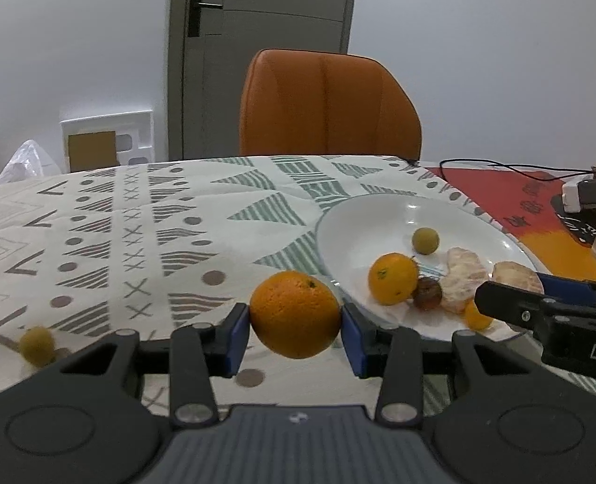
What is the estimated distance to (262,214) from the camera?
0.363 m

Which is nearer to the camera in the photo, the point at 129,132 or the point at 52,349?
the point at 52,349

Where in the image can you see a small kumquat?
[476,315]

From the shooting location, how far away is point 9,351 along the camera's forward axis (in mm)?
174

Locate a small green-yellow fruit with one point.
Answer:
(424, 240)

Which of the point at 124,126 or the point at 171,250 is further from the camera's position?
the point at 124,126

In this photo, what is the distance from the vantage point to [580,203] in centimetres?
48.3

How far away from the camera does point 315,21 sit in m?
1.456

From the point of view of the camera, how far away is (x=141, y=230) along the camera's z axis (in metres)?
0.318

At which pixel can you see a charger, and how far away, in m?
(579, 196), 0.479 m

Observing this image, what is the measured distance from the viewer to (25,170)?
113.4 centimetres

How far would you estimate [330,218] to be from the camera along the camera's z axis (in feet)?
0.998

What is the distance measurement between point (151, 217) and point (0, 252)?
0.569ft

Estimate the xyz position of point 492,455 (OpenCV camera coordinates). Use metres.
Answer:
(0.033, 0.037, 0.045)

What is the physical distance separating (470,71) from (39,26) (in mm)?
1763

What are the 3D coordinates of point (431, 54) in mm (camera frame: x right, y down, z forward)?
(490, -680, 1076)

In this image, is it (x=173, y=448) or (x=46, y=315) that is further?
(x=46, y=315)

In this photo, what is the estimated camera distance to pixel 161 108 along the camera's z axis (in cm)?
145.4

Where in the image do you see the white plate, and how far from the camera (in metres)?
[362,219], 0.329 metres

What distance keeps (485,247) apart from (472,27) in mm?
959

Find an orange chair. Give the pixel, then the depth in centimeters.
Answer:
(329, 102), 78.1 centimeters

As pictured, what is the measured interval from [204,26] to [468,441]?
5.472 feet

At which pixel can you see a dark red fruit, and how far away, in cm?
(428, 294), 25.2 cm
